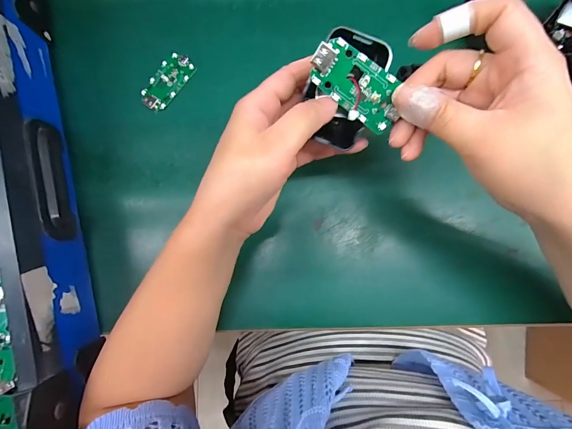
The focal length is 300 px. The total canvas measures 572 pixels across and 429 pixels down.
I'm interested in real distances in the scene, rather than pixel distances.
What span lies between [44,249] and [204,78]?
213mm

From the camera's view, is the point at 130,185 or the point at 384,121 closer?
the point at 384,121

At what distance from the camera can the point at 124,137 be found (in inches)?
11.97

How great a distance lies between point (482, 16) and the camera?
0.155 metres

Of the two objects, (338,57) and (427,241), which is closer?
(338,57)

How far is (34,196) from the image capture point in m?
0.237

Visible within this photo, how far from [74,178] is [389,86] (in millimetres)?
296

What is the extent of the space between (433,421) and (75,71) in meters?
0.437

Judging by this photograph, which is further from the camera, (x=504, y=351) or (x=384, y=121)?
(x=504, y=351)

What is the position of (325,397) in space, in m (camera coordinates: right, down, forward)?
(0.027, 0.125, 0.202)

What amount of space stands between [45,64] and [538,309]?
518mm

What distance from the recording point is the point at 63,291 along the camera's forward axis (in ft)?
0.811

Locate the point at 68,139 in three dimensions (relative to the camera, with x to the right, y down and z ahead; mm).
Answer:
(-216, -74, 294)

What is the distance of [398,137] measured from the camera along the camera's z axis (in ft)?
0.623

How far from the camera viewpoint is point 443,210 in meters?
0.306

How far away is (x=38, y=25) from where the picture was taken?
292mm

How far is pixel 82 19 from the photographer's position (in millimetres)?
313

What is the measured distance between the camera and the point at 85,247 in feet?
0.944

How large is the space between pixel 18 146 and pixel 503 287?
1.442 feet

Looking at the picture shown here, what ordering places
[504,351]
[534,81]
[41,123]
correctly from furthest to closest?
[504,351] → [41,123] → [534,81]

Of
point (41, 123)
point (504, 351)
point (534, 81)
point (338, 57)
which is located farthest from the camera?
point (504, 351)

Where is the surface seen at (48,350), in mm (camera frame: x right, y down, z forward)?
(-174, 100, 217)

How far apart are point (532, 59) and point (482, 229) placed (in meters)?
0.185
